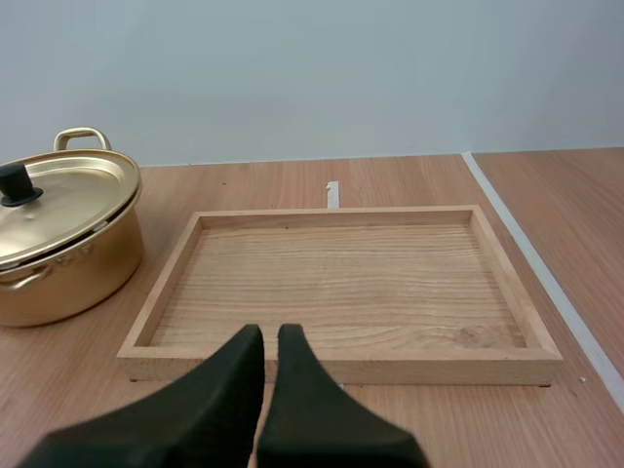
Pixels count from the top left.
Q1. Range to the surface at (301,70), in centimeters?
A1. The depth is 41.5 centimeters.

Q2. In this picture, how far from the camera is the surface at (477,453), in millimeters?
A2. The surface at (477,453) sits about 192 millimeters away.

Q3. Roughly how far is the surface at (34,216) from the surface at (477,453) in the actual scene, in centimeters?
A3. It comes to 32.1 centimeters.

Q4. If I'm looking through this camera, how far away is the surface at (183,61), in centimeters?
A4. Around 41.3 centimeters.

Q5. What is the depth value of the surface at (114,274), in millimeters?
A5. Maybe 299 millimeters.

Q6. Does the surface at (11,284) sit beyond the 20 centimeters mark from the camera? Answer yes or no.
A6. Yes

